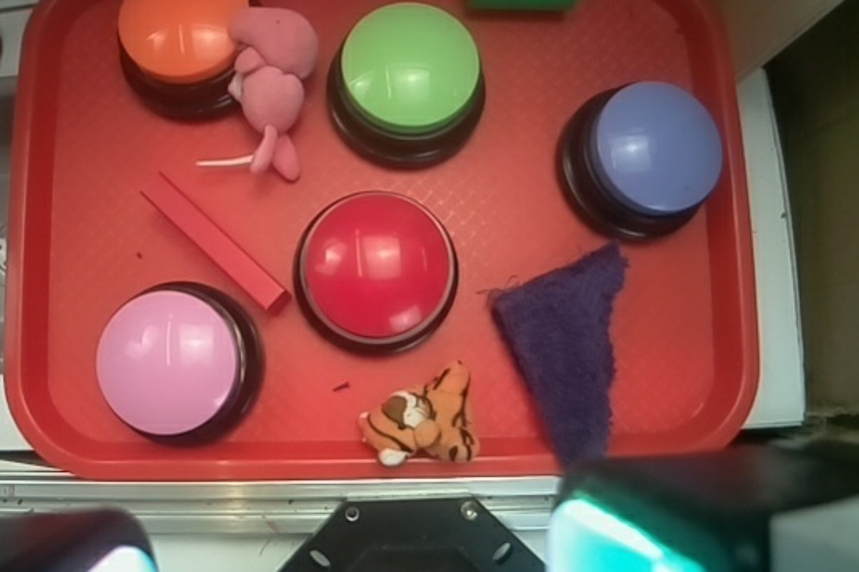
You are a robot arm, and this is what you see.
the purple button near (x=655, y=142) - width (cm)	7
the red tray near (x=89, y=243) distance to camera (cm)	30
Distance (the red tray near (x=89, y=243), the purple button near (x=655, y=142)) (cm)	31
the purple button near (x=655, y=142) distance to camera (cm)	27
